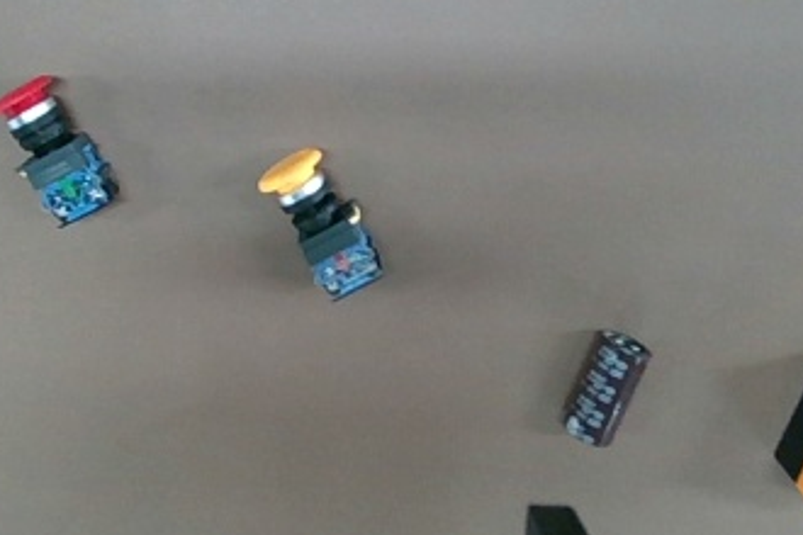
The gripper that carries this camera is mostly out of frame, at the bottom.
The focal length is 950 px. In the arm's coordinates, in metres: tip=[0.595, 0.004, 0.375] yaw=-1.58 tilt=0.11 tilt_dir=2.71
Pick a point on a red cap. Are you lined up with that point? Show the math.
Red cap: pixel (40, 86)
Where the gripper would land: (323, 150)
Gap right in the image ≈ -0.151 m
Gap up in the image ≈ 0.039 m
Image right, in the arm's axes = (cos(yaw), sin(yaw)) = (cos(-1.58), sin(-1.58)) = (-0.009, -1.000)
Image up, in the arm's axes = (-sin(yaw), cos(yaw)) = (1.000, -0.009)
Move = gap right · image right + gap up · image up = -0.151 · (-0.009, -1.000) + 0.039 · (1.000, -0.009) = (0.040, 0.151) m
Target = tip + move = (0.595, 0.004) + (0.040, 0.151) = (0.635, 0.155) m
Distance to move = √(0.040² + 0.151²) = 0.156 m
Lined up (within 0.02 m)? 0.156 ≥ 0.02, so no
